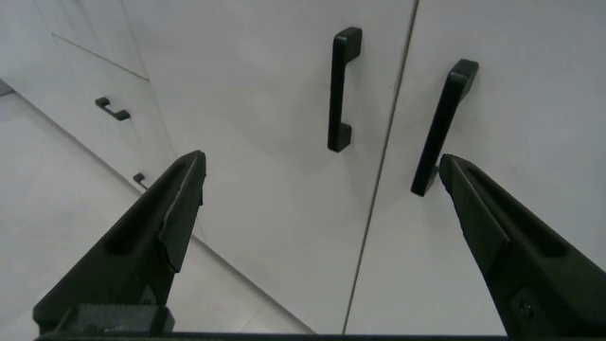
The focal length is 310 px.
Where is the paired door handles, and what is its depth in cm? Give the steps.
Position in the image: (337, 90)
Edge pixels: (335, 151), (348, 27)
Size in pixels = √((348 - 335)² + (151 - 27)²) = 125 px
Actual size ≈ 10.4 cm
Depth = focal length · actual size / size in pixels = 310 · 10.4 / 125 = 25.8 cm
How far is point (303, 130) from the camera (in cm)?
33.0
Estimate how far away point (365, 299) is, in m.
0.437
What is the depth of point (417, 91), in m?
0.231
